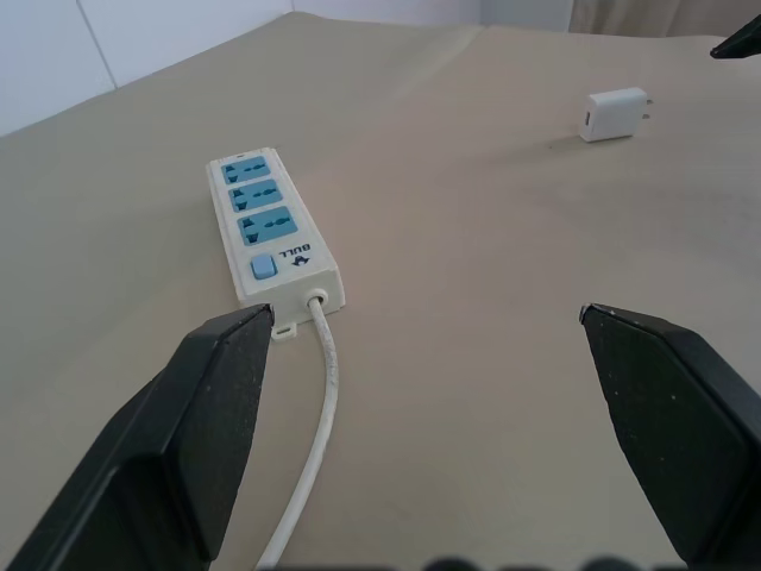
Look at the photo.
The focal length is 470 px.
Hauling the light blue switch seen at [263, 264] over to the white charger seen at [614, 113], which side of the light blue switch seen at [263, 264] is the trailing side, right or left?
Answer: left
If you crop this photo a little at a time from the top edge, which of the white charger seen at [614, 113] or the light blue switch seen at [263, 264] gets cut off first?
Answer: the white charger
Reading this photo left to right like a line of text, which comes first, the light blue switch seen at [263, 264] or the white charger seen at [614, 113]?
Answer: the light blue switch
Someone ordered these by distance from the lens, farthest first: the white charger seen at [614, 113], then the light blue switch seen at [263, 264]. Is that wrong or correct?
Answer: correct
